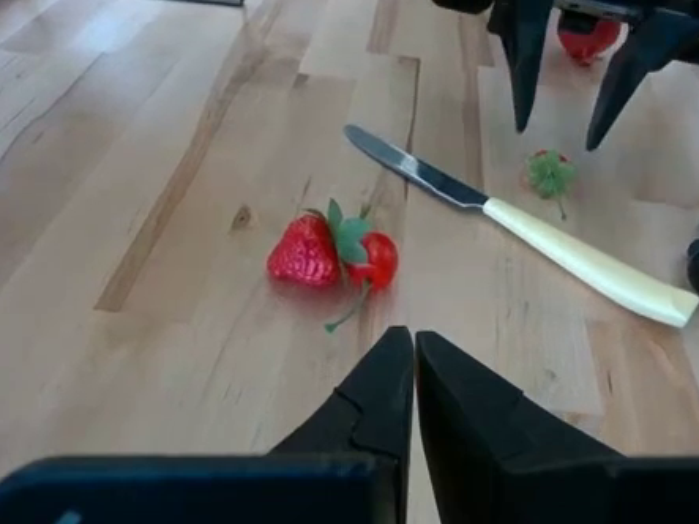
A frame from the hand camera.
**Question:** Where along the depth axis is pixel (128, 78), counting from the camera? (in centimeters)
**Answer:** Its depth is about 35.5 centimeters.

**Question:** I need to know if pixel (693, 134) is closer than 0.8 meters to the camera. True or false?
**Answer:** True

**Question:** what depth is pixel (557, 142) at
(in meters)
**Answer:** About 0.325 meters.

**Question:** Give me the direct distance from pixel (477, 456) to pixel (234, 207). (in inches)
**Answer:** I get 9.0 inches.

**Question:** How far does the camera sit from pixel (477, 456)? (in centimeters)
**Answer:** Estimated at 6.5 centimeters.

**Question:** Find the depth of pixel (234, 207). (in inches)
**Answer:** Roughly 10.7 inches.

